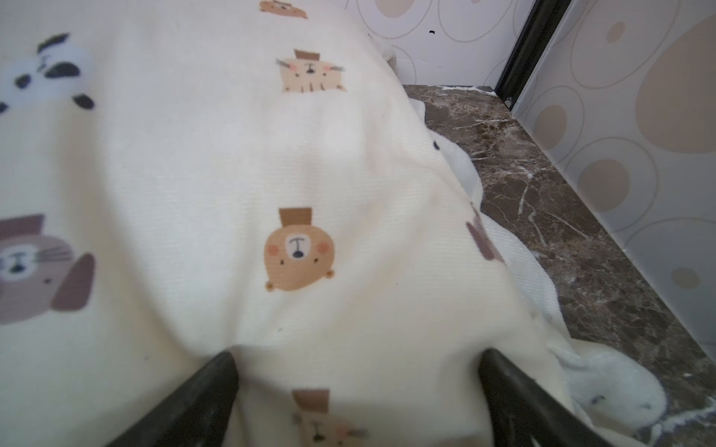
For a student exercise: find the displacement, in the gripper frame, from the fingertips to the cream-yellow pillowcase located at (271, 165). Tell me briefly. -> The move is 3cm to the left, 6cm up and 3cm forward.
